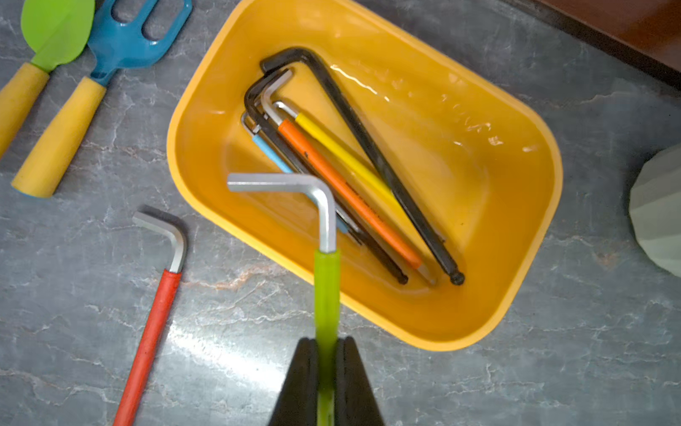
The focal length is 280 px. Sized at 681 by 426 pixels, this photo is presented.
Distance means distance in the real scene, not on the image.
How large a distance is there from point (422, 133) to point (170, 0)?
25.4cm

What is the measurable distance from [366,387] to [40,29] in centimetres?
36.1

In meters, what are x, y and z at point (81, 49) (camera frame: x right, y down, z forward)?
(-0.223, -0.130, 0.221)

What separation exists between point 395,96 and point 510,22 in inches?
5.11

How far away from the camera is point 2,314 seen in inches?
8.83

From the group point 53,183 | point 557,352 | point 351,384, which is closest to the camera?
point 351,384

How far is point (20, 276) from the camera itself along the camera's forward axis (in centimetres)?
22.5

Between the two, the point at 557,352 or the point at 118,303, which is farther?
the point at 557,352

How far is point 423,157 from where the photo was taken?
0.829 feet

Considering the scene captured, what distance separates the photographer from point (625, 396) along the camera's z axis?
0.274m

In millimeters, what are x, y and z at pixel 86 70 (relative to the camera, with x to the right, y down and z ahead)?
(-226, -118, 230)

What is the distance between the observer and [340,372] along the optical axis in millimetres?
81

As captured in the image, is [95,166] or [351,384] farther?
[95,166]

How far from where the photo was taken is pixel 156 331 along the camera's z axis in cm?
22.6

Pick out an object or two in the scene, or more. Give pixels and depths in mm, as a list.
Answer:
- shallow yellow plastic storage box (519, 194): 218 mm
- bare silver bend (326, 209): 83 mm

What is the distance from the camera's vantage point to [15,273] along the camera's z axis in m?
0.225

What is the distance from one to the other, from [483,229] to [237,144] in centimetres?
21.6

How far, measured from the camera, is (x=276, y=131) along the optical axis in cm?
23.3
